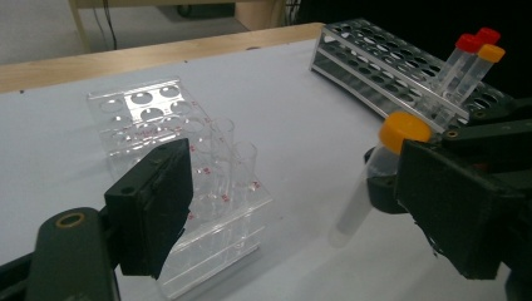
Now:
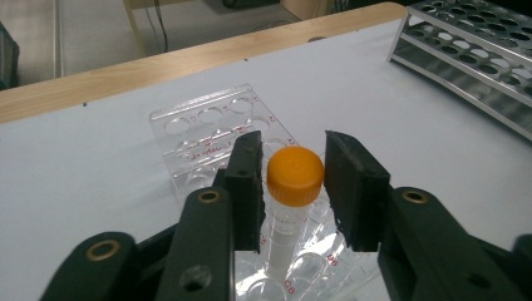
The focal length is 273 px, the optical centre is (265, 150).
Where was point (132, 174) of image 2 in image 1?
[69, 153]
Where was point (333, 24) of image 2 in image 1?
[269, 37]
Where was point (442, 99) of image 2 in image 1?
[348, 102]
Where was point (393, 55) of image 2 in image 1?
[313, 65]
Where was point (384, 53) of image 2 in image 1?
[307, 63]
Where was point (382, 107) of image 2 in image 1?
[299, 106]
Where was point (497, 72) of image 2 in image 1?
[384, 81]
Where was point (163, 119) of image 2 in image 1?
[100, 100]
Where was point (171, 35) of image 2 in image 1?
[121, 39]
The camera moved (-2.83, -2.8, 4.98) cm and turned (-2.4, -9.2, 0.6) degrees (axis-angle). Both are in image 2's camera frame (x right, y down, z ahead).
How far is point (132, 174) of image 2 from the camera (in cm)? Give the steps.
Match in image 1: (69, 153)
Lens distortion: small
With the camera's turn undone = (69, 153) rotated by (2.4, 9.2, -0.6) degrees = (129, 143)
Parallax in y = 143 - 174 = -31 px
Pixels from centre = 143 - 150 = -7 px
Depth = (focal length * move down - pixels from centre * move ahead) / parallax = (273 * (-2.8) - (-7) * 4.98) / (-31) = (-764.4 - (-34.86)) / (-31) = -729.54 / (-31) = 23.5 cm
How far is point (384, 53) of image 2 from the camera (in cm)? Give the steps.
Match in image 1: (307, 63)
Lens distortion: small
With the camera's turn undone = (307, 63) rotated by (2.4, 9.2, -0.6) degrees = (353, 46)
Parallax in x = 353 - 384 = -31 px
Pixels from centre = 353 - 265 = 88 px
Depth = (focal length * move right - pixels from centre * move ahead) / parallax = (273 * (-2.83) - 88 * 4.98) / (-31) = (-772.59 - 438.24) / (-31) = -1210.83 / (-31) = 39.1 cm
